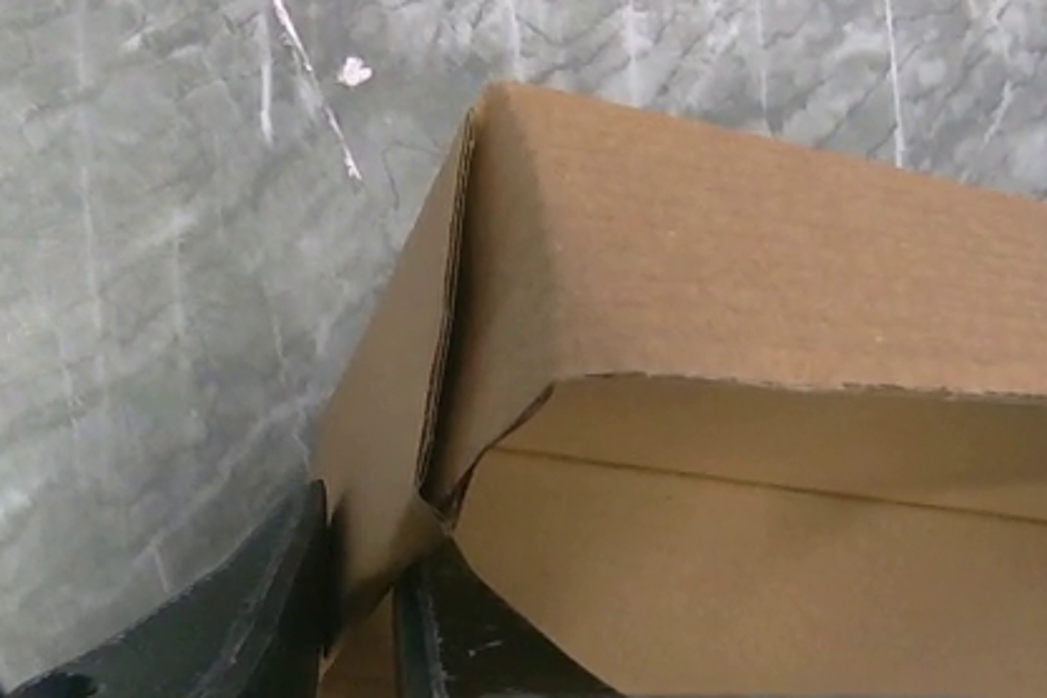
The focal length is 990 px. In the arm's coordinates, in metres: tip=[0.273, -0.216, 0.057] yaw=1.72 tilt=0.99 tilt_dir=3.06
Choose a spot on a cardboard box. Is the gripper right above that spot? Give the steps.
Cardboard box: pixel (787, 423)
Where the gripper would land: (294, 503)
Gap right in the image ≈ 0.080 m
Gap up in the image ≈ 0.016 m
Image right, in the arm's axes = (cos(yaw), sin(yaw)) = (cos(1.72), sin(1.72)) = (-0.149, 0.989)
Image up, in the arm's axes = (-sin(yaw), cos(yaw)) = (-0.989, -0.149)
Move = gap right × image right + gap up × image up = 0.080 × (-0.149, 0.989) + 0.016 × (-0.989, -0.149) = (-0.028, 0.077) m
Goal = tip + move = (0.273, -0.216) + (-0.028, 0.077) = (0.245, -0.139) m
Length of the move = √((-0.028)² + 0.077²) = 0.082 m
Lined up (within 0.02 m)? 0.082 ≥ 0.02, so no
